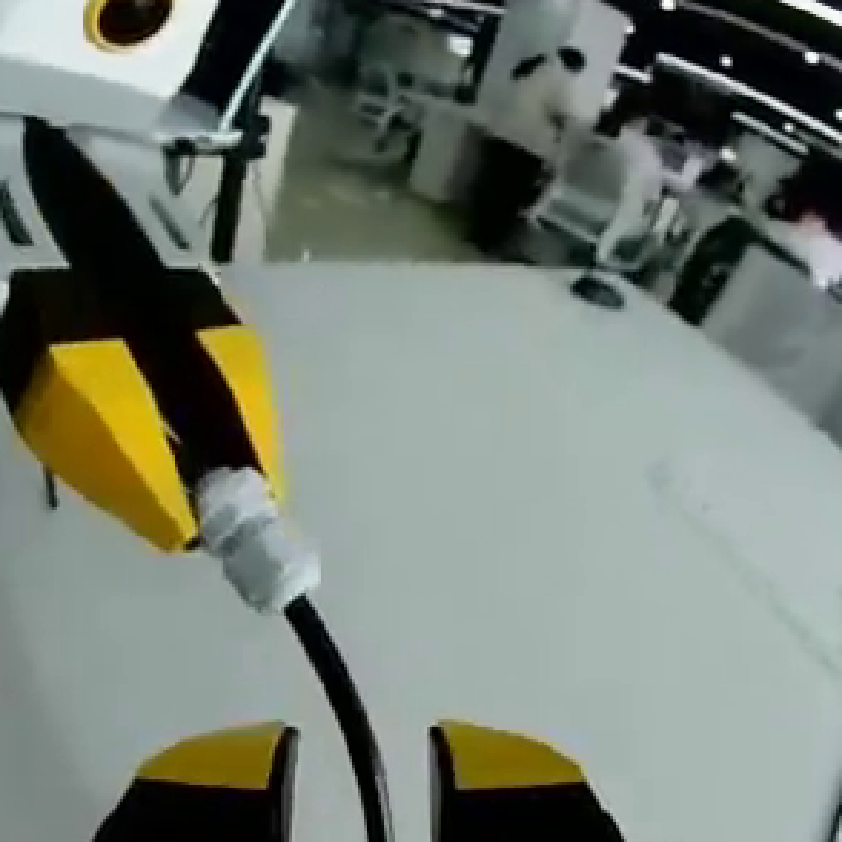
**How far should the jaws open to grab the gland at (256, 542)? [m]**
0.016 m

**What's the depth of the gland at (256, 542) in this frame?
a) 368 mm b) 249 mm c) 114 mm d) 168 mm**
c

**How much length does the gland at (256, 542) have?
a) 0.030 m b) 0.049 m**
a

